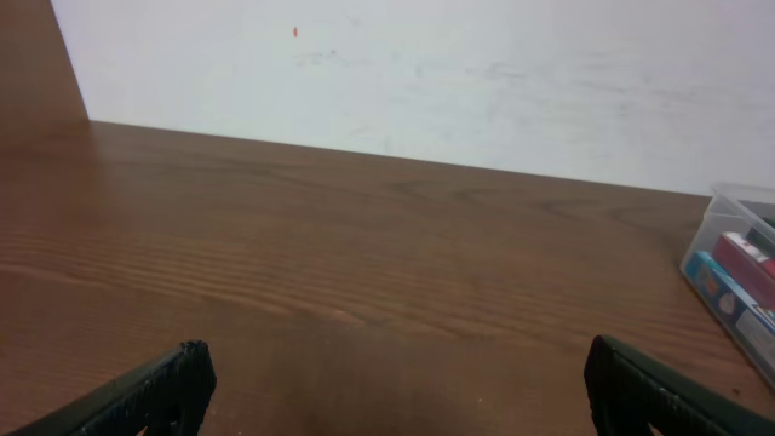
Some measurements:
TCP lateral offset to the box at <741, 210>:
32.0 centimeters right
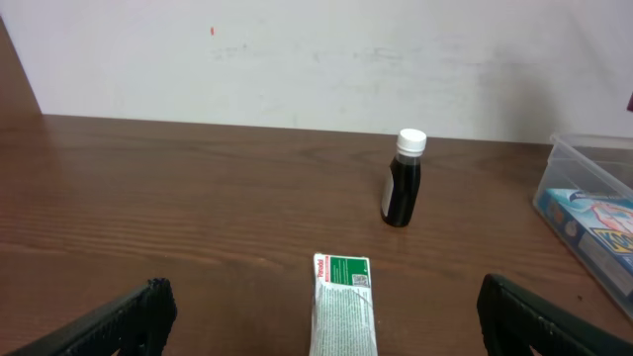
TCP lateral offset to the box at <584, 198>:
30.9 centimeters right
